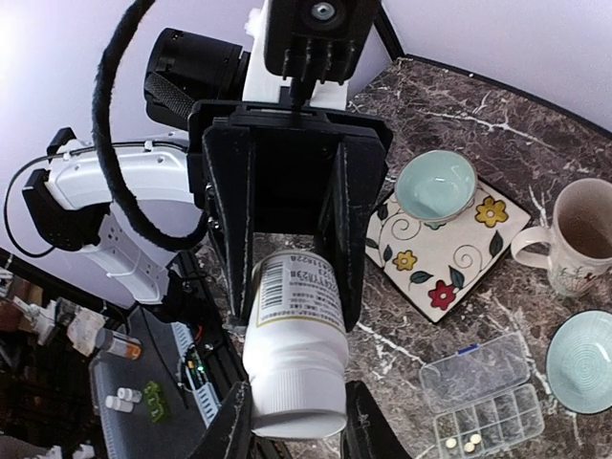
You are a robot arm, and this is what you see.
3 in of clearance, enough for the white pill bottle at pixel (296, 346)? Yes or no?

yes

